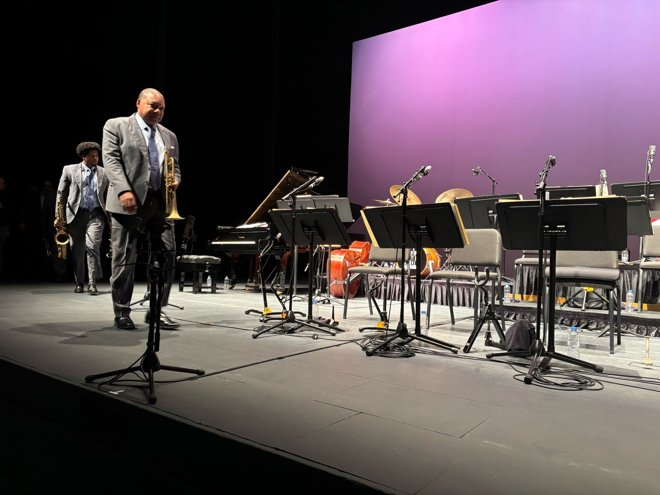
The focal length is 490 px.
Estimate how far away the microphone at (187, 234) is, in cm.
226.2
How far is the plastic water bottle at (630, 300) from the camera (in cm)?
490.6
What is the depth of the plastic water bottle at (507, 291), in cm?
641.2
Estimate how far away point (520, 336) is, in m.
3.06
